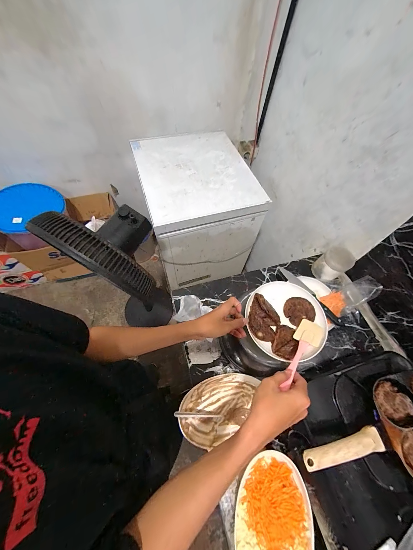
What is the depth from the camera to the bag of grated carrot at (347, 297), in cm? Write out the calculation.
Edge pixels: (328, 308), (377, 282)
True span across the view: about 17.8 cm
Apparent span = sqrt((377 - 328)^2 + (308 - 282)^2) = 55 px
Focal length: about 200 px
Depth = focal length * true span / apparent span = 200 * 17.8 / 55 = 64.7 cm
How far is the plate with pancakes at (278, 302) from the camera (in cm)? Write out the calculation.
Edge pixels: (247, 325), (328, 325)
True span across the view: about 19.7 cm
Apparent span = 328 - 247 = 81 px
Depth = focal length * true span / apparent span = 200 * 19.7 / 81 = 48.6 cm
